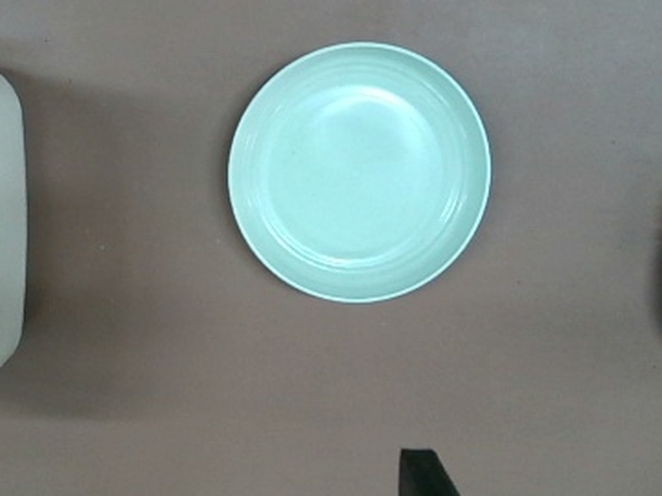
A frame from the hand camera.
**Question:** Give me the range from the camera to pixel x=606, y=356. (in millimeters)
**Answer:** Somewhere near 624mm.

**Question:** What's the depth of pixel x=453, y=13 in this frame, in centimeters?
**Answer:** It's about 55cm away.

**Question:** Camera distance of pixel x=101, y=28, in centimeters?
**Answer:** About 51cm.

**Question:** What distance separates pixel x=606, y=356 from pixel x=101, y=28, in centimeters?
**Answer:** Around 49cm, point to point.

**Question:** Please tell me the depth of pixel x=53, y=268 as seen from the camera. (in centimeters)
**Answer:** I'd say 55cm.

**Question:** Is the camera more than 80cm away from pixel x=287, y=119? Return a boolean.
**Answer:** false

